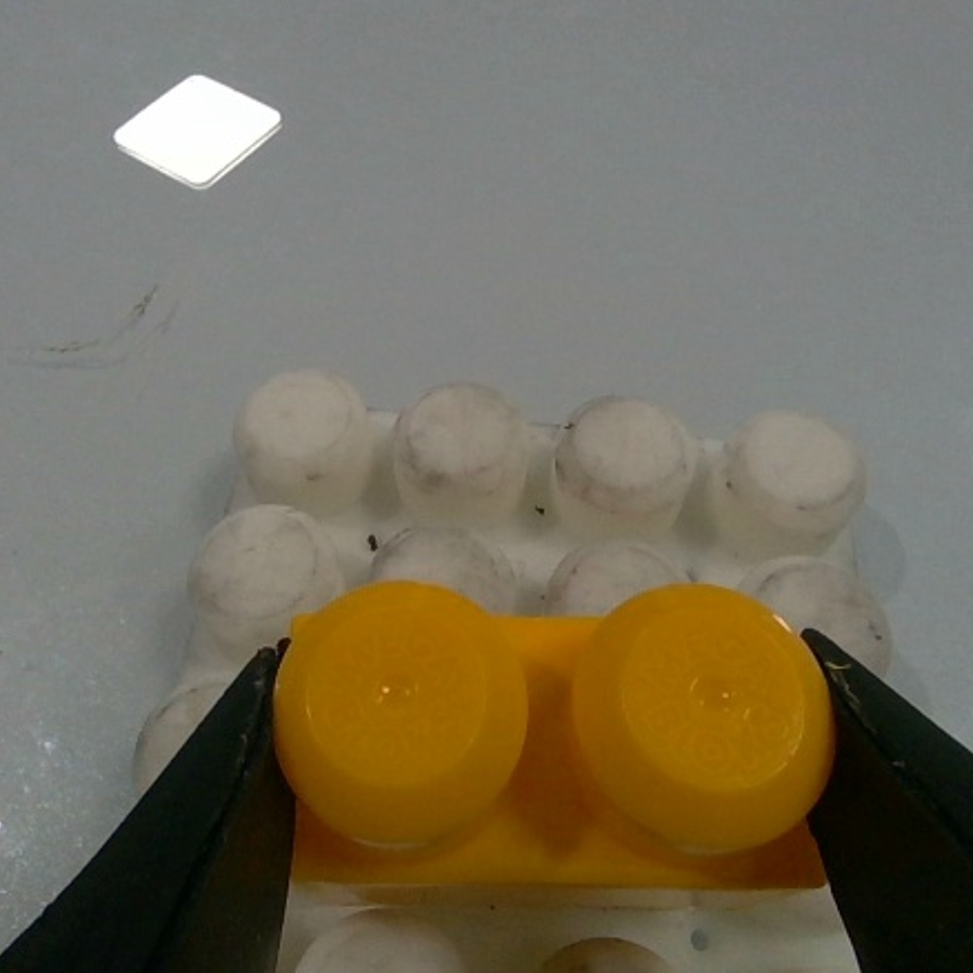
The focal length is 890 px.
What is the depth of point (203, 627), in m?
0.163
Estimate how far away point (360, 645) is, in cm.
9.0
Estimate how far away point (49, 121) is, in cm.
27.5
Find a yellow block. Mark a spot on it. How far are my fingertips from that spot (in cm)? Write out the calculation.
Where the fingertips would meet: pixel (517, 639), depth ~ 10.2 cm
Yellow block: pixel (643, 749), depth ~ 8.4 cm
Forward = object depth - fingertip depth = 8.4 - 10.2 = -1.8 cm
Right of the fingertips ~ 1.0 cm
Down from the fingertips ~ 0.7 cm
Distance = sqrt(forward**2 + right**2 + down**2) = sqrt((-1.8)**2 + 1.0**2 + 0.7**2) = 2.2 cm
